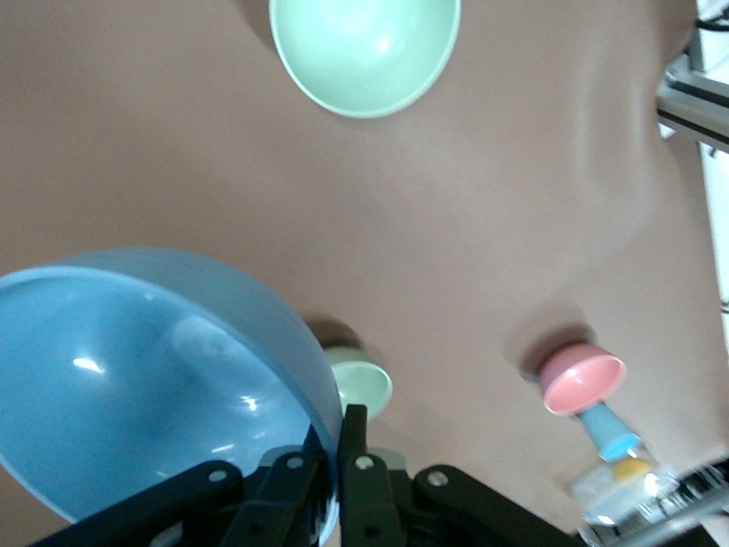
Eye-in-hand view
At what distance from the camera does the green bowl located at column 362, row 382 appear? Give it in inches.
~22.5 inches

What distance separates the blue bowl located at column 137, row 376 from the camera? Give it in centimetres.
~18.0 centimetres

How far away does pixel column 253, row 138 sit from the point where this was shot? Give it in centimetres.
~38.9 centimetres

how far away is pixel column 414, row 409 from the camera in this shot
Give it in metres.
~0.704 metres

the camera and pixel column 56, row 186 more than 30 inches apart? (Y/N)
N

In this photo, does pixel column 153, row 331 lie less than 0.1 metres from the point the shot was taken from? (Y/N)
N

